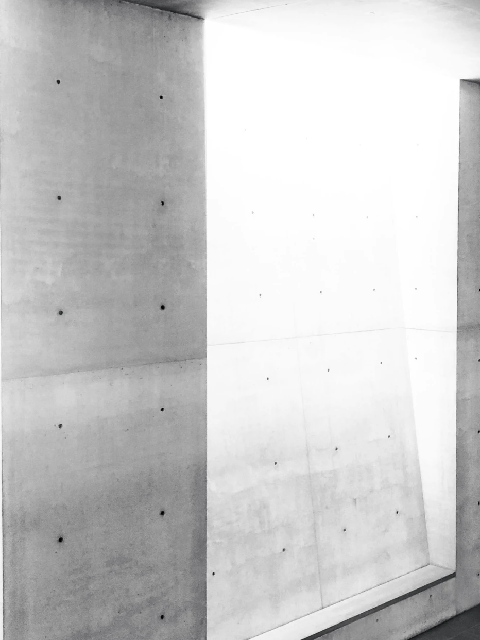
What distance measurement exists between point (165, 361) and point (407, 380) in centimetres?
378

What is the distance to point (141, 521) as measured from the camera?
654 cm

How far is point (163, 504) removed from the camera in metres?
6.67

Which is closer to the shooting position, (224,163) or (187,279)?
(187,279)

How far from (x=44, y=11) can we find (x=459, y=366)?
5223 millimetres

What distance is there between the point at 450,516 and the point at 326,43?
4.55 m

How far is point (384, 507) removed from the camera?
935cm

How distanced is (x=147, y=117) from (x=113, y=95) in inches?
11.6

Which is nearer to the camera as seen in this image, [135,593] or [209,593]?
[135,593]

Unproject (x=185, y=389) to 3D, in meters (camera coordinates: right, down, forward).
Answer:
(-0.38, 0.48, 6.81)

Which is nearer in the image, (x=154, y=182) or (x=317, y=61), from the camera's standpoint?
(x=154, y=182)

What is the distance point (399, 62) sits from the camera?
8324 mm

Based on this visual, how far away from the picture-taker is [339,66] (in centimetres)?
878

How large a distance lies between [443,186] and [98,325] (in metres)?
4.37

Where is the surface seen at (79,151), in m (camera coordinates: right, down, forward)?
(-0.99, -1.05, 6.18)

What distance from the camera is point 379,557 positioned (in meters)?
9.23

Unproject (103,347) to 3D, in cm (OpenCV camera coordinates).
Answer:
(-87, 17, 634)

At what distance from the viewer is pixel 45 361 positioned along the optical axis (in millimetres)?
6020

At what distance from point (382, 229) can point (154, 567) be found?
14.8 feet

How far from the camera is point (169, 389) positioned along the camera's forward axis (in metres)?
6.71

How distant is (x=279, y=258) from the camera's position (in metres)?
8.76
